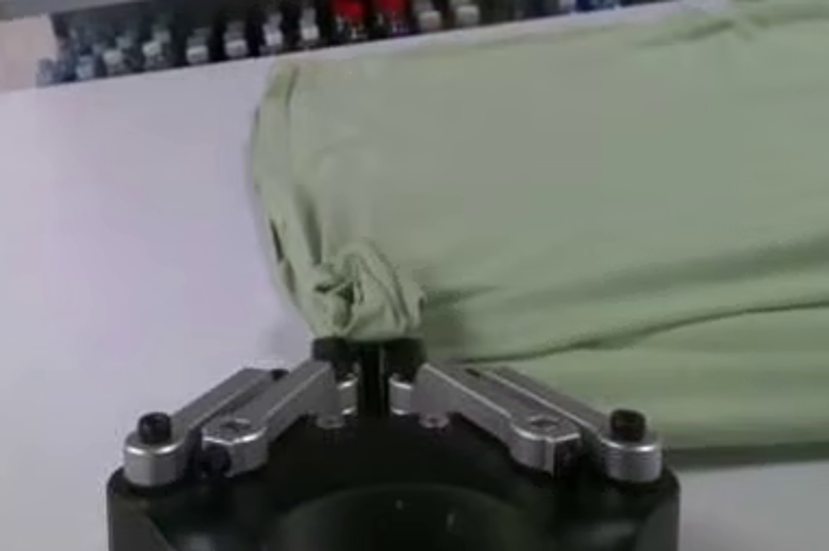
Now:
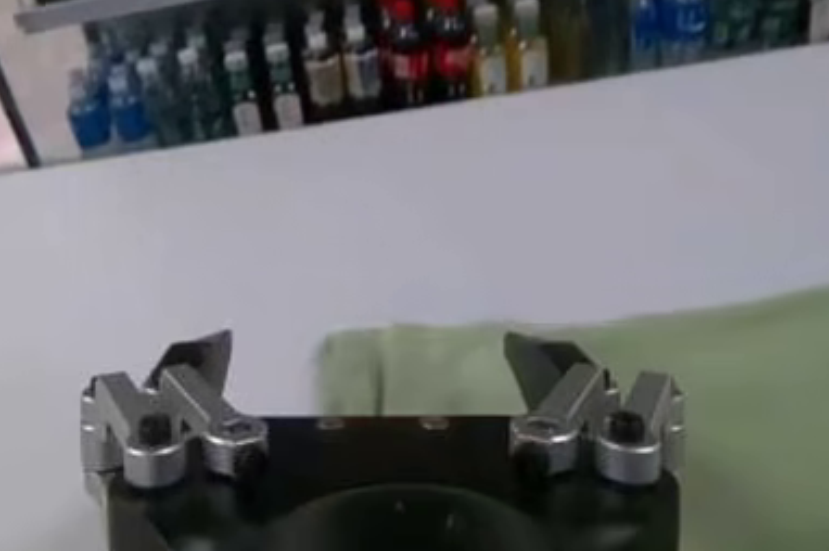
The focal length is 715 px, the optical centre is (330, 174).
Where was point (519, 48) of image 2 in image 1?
hidden
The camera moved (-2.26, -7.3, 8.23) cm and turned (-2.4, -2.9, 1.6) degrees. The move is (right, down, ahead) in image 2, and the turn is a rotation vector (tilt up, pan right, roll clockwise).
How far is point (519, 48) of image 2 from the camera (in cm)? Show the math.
In image 1: hidden, so can't triangulate
Estimated depth ≈ 120.4 cm
